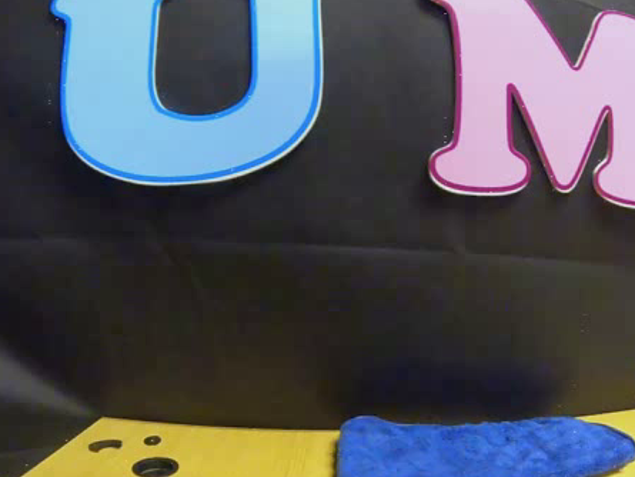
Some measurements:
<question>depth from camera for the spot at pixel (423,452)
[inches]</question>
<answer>17.1</answer>
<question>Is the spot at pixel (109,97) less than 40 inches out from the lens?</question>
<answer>Yes.</answer>
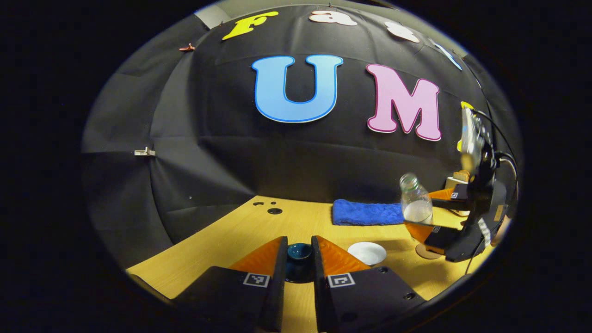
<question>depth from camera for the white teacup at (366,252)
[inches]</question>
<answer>9.0</answer>
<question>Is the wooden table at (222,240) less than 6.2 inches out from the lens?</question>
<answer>No.</answer>
